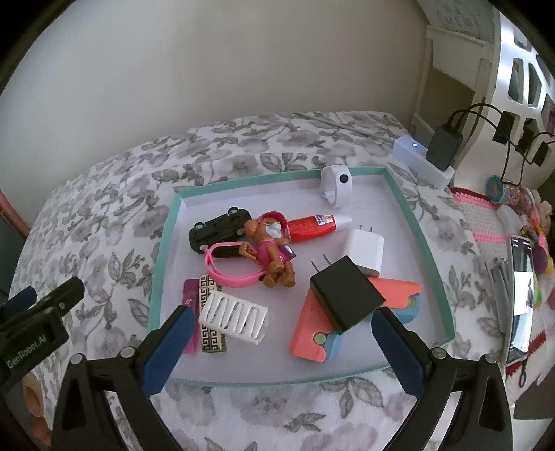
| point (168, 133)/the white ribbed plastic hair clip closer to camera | the white ribbed plastic hair clip |
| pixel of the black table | not found |
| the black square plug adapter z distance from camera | 149 millimetres |
